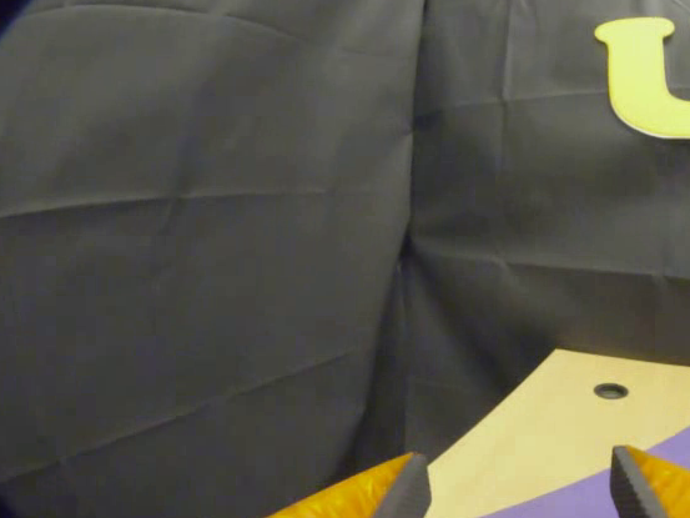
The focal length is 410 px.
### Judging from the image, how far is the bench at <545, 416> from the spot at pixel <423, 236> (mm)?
676 mm

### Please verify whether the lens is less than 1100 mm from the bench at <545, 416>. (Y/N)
Y

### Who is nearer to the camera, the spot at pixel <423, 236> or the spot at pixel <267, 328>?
The spot at pixel <267, 328>

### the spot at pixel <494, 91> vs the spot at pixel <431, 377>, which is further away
The spot at pixel <431, 377>

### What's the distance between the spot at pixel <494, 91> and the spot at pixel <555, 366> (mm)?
742 mm

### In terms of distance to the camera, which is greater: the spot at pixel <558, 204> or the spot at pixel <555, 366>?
The spot at pixel <558, 204>

